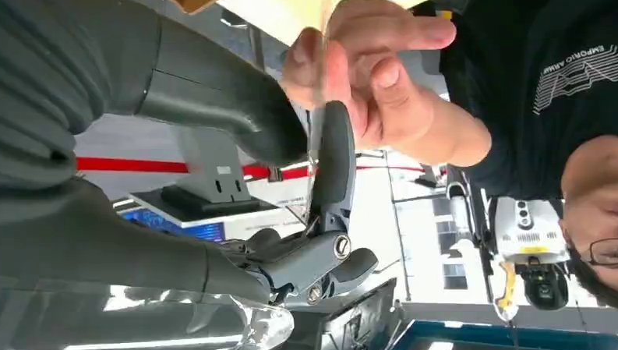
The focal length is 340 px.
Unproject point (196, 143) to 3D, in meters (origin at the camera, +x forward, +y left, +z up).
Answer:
(1.183, 0.395, 0.112)

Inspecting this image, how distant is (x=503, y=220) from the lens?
1.517 meters

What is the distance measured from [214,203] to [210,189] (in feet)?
0.169

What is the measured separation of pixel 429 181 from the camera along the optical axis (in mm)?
3289

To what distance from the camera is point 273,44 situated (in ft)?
6.995

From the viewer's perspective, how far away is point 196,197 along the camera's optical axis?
1182 mm

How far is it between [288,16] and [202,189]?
80.3cm

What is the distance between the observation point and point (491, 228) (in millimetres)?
1566

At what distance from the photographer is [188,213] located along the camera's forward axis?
1.076 metres

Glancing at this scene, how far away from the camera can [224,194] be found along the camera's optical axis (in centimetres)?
121.4

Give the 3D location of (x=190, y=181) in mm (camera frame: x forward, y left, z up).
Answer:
(1217, 429, -23)

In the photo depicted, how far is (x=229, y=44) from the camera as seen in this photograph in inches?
80.81

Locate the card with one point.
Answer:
[317, 104]
